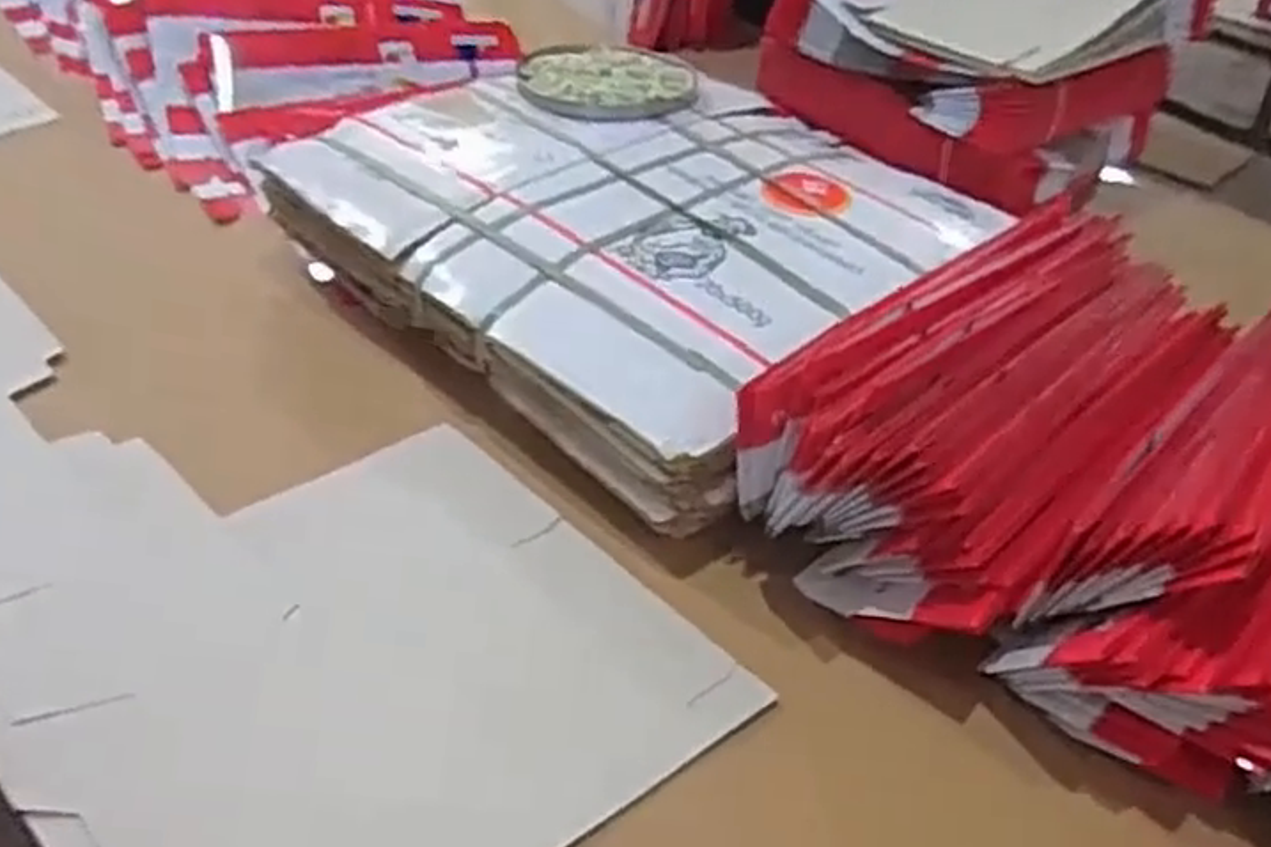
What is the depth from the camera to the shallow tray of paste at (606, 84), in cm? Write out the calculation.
Edge pixels: (515, 83), (698, 83)
Physical span across the line of sight ≈ 17.2 cm
Apparent span = 698 - 515 = 183 px
Focal length ≈ 1130 px
Distance from the camera = focal length × physical span / apparent span = 1130 × 17.2 / 183 = 106.2 cm
